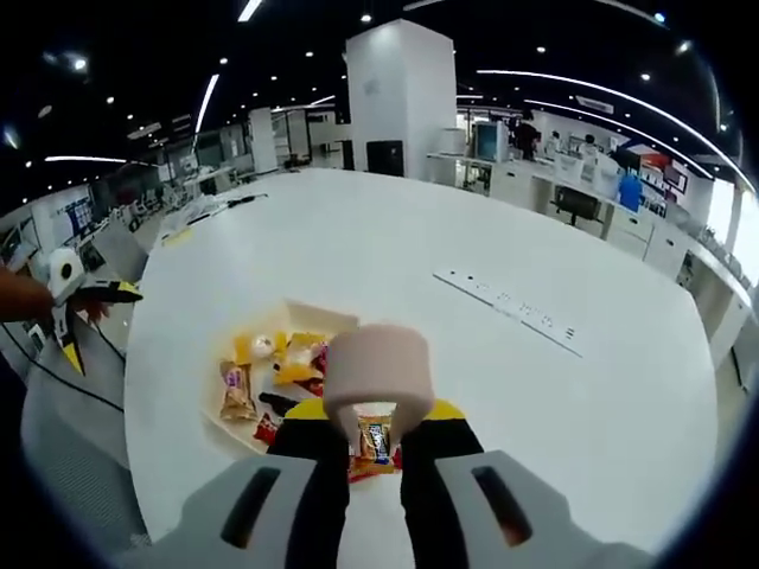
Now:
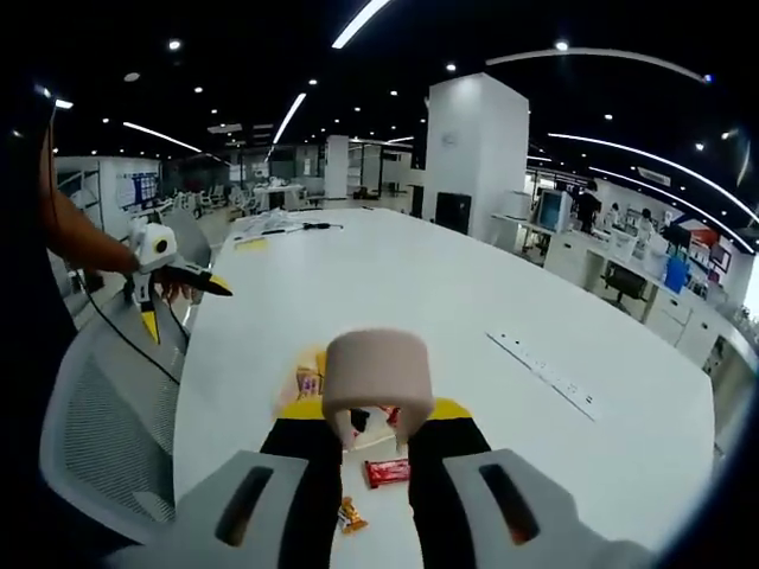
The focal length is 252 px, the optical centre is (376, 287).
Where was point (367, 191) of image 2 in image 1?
[297, 157]
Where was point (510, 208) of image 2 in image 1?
[444, 145]
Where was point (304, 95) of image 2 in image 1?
[217, 76]
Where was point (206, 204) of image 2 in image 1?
[142, 212]
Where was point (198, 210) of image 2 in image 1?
[135, 220]
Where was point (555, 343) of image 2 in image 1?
[515, 271]
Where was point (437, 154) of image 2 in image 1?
[361, 105]
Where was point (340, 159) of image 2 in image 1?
[265, 132]
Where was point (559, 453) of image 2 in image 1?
[548, 402]
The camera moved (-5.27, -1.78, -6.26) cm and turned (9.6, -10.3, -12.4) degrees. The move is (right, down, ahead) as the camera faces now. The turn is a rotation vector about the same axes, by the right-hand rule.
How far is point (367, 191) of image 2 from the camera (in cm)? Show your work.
In image 1: (297, 157)
Lens distortion: too large to triangulate
Estimated depth ≈ 622.0 cm
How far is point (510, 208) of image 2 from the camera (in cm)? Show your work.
In image 1: (444, 145)
Lens distortion: too large to triangulate
Estimated depth ≈ 239.0 cm
